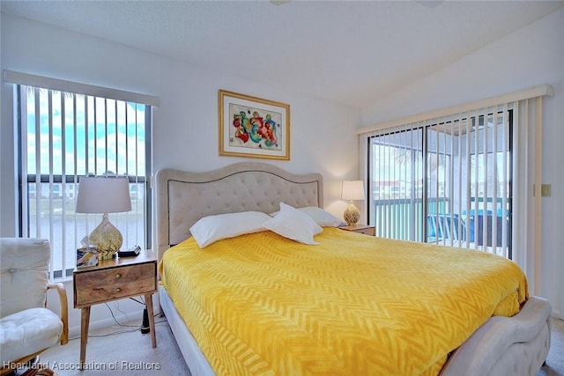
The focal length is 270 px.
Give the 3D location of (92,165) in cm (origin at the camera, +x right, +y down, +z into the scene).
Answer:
(-159, -19, 223)

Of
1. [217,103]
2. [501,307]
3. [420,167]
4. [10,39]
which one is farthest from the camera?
[420,167]

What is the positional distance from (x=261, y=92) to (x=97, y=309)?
8.74ft

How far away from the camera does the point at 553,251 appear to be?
2453 millimetres

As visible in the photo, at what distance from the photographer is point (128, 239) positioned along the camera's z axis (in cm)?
240

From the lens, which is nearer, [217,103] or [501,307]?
[501,307]

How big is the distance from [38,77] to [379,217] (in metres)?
3.99

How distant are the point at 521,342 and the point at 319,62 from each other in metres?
2.72

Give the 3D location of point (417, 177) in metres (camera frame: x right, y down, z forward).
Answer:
(1.77, -0.14, 3.48)

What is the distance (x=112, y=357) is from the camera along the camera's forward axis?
183cm

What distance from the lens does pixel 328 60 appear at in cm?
283

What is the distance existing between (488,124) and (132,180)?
3.65 metres

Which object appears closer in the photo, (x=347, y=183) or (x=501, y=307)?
(x=501, y=307)

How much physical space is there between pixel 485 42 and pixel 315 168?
2291 mm

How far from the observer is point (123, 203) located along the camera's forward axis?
192 cm

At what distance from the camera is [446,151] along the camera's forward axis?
3.17 metres

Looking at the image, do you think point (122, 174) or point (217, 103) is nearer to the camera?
point (122, 174)

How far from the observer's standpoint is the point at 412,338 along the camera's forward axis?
0.90 metres

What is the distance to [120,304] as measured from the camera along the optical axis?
92.0 inches

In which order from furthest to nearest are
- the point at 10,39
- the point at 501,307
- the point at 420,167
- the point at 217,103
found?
the point at 420,167, the point at 217,103, the point at 10,39, the point at 501,307

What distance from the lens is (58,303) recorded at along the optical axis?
210 cm

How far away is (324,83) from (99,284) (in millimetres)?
3015

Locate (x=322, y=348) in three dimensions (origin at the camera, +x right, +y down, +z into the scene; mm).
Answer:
(125, 488, 807)
